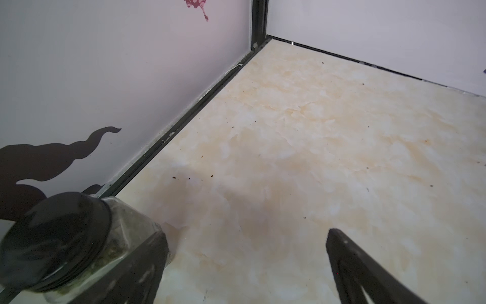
Question: Could you work out how far sideways the hand has to go to line up with the black-lidded jar located at (66, 237)?
[A] 8.7 cm left
[B] 8.7 cm right
Answer: [A] 8.7 cm left

Question: Compute the depth of the black-lidded jar located at (66, 237) in camera coordinates.
[A] 13.0 cm
[B] 20.5 cm
[C] 32.3 cm
[D] 8.3 cm
Answer: [D] 8.3 cm

